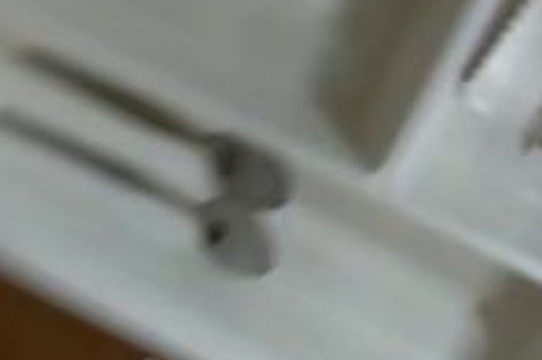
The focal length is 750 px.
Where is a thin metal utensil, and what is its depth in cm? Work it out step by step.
Pixel: (253, 177)
Edge pixels: (23, 51), (289, 196)
Apparent span = sqrt((289 - 23)^2 + (196 - 51)^2) = 303 px
Physical span: about 12.3 cm
Distance from the camera = focal length * physical span / apparent span = 750 * 12.3 / 303 = 30.4 cm
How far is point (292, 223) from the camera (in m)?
0.304
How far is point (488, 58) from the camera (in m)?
0.264
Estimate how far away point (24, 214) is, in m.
0.296
